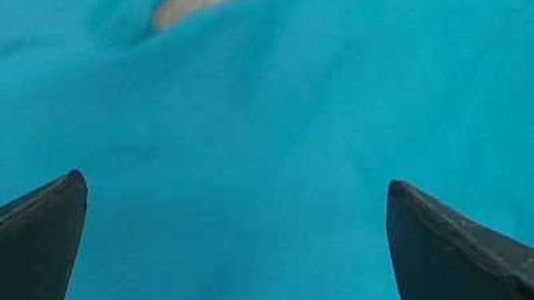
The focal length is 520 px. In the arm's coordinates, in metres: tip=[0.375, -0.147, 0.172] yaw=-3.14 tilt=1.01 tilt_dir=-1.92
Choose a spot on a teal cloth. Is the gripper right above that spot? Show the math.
Teal cloth: at (237, 138)
Going straight down, the gripper lands at: (110, 169)
Error right in the image ≈ 0.076 m
Error up in the image ≈ 0.019 m
Image right, in the arm's axes = (cos(yaw), sin(yaw)) = (cos(-3.14), sin(-3.14)) = (-1.000, -0.002)
Image up, in the arm's axes = (-sin(yaw), cos(yaw)) = (0.002, -1.000)
Move = error right × image right + error up × image up = 0.076 × (-1.000, -0.002) + 0.019 × (0.002, -1.000) = (-0.076, -0.019) m
New position = tip + move = (0.375, -0.147) + (-0.076, -0.019) = (0.299, -0.166) m
Length of the move = √((-0.076)² + (-0.019)²) = 0.078 m
Lined up (within 0.02 m)? 0.078 ≥ 0.02, so no
